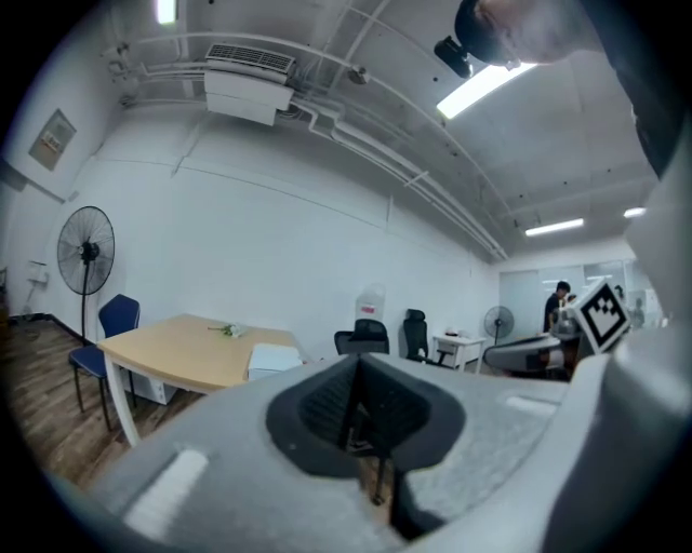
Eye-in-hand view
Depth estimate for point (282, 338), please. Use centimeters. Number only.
119
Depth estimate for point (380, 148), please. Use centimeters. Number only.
146
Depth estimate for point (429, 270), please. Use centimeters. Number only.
248
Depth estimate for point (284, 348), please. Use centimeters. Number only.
85
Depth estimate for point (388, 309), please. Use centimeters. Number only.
201
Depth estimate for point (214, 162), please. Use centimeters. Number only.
122
